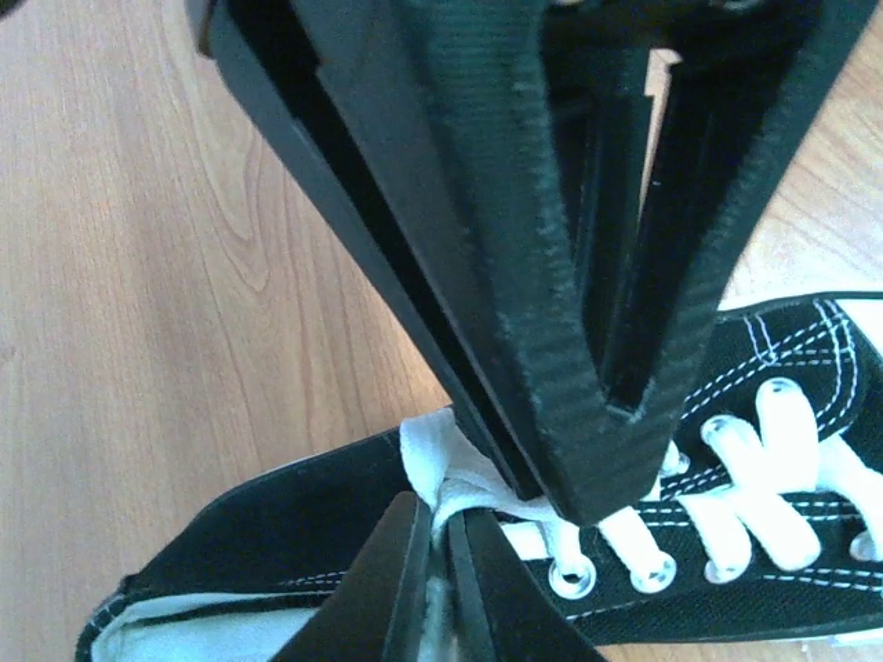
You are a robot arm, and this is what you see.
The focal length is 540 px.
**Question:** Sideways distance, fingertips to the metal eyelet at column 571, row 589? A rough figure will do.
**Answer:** right 1 inch

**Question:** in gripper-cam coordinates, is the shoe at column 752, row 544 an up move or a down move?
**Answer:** down

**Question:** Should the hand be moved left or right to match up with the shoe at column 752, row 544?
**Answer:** right

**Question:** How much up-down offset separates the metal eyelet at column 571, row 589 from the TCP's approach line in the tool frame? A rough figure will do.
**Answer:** down 1 inch

